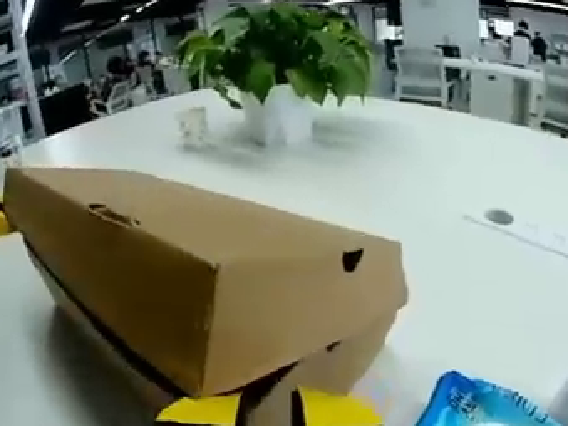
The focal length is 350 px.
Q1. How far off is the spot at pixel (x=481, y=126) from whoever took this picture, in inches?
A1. It's roughly 31.5 in from the lens.

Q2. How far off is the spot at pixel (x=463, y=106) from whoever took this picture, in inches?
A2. It's roughly 118.3 in from the lens.

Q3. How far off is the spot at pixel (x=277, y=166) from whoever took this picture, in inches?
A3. It's roughly 24.1 in from the lens.

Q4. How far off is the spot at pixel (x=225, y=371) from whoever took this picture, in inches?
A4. It's roughly 3.6 in from the lens.

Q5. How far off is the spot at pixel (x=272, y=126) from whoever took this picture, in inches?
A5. It's roughly 27.0 in from the lens.

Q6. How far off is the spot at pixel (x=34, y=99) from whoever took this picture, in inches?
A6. It's roughly 64.6 in from the lens.

